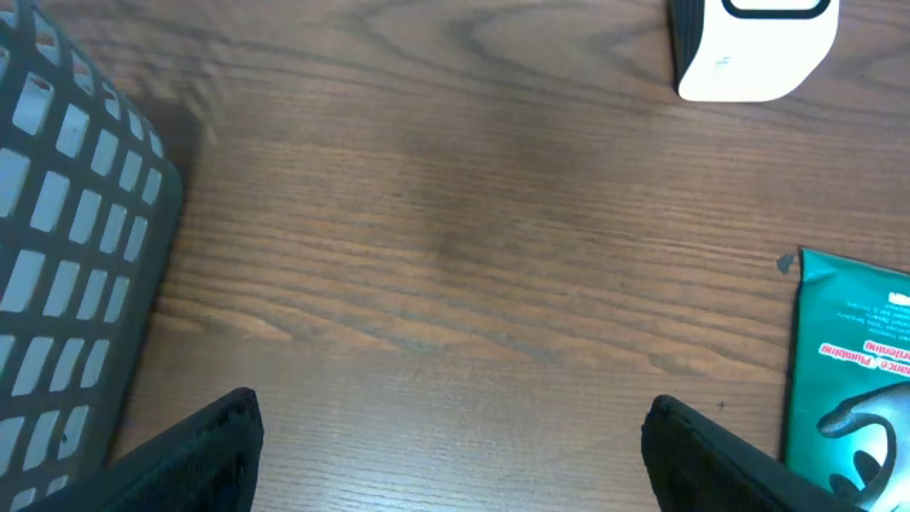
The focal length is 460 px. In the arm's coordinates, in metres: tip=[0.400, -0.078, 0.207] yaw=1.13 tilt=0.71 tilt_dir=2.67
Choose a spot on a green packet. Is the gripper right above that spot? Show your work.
Green packet: at (848, 418)
Where the gripper would land: (445, 391)
Offset right in the image: about 0.253 m
Offset up in the image: about -0.013 m
Image right, in the arm's axes = (cos(yaw), sin(yaw)) = (cos(1.13), sin(1.13)) = (0.427, 0.904)
Image up, in the arm's axes = (-sin(yaw), cos(yaw)) = (-0.904, 0.427)
Move = offset right * image right + offset up * image up = 0.253 * (0.427, 0.904) + (-0.013) * (-0.904, 0.427) = (0.120, 0.223) m
Goal = tip + move = (0.400, -0.078) + (0.120, 0.223) = (0.520, 0.145) m
Distance to move = sqrt(0.120^2 + 0.223^2) = 0.253 m
Lined up (within 0.02 m)? 0.253 >= 0.02, so no
